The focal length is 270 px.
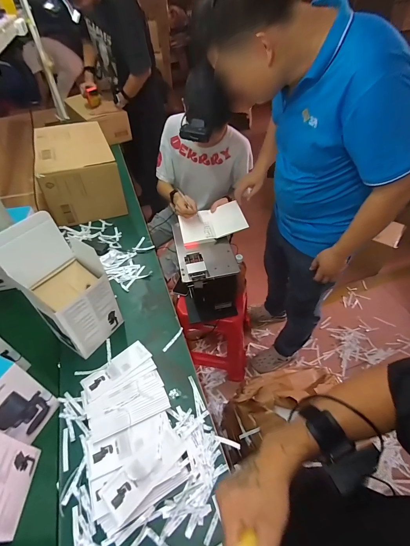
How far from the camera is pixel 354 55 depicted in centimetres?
54.8

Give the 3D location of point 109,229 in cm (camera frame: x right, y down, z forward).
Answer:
(-41.3, -18.9, 118.9)

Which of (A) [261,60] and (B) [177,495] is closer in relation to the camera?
(B) [177,495]

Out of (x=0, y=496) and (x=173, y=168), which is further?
(x=173, y=168)

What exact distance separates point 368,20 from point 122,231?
3.209 ft

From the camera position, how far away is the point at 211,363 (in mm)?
1465

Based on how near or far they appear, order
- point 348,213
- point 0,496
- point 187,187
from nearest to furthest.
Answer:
point 0,496, point 348,213, point 187,187

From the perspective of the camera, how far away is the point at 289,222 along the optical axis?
1.012 m

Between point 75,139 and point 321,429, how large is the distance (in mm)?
1394

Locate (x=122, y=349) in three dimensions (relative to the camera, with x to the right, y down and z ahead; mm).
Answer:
(-242, 225, 807)

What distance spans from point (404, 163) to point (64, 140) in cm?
128.1

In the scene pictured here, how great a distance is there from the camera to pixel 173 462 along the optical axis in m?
0.587

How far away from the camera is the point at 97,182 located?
1123 mm

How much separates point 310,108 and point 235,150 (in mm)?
562

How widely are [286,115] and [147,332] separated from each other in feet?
2.440

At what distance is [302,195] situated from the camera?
0.890 m

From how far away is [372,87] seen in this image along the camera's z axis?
1.838 feet

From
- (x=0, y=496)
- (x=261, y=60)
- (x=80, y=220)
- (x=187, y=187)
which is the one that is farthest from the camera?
(x=187, y=187)

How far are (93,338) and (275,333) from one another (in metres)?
1.238

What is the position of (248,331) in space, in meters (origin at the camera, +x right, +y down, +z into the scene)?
(0.260, 0.352, 1.650)

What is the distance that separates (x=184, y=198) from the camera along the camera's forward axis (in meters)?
1.124

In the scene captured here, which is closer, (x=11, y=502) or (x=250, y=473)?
(x=250, y=473)

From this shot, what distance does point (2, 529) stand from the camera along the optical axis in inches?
19.89
